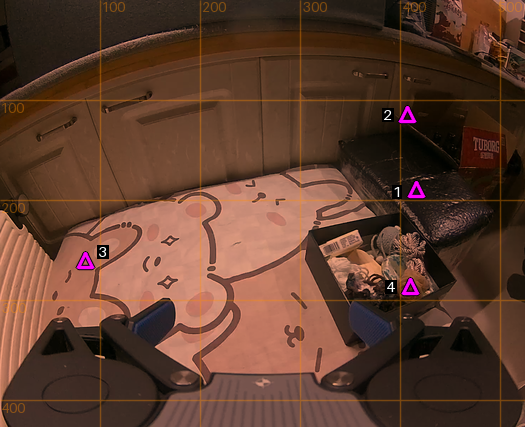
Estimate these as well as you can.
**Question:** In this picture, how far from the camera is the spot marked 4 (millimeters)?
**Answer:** 320 mm

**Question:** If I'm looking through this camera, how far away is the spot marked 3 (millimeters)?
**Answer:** 476 mm

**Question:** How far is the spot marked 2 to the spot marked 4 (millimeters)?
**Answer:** 551 mm

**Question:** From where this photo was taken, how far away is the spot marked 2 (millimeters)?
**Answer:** 646 mm

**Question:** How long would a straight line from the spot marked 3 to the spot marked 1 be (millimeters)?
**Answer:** 714 mm

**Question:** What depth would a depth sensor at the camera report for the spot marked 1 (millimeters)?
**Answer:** 481 mm

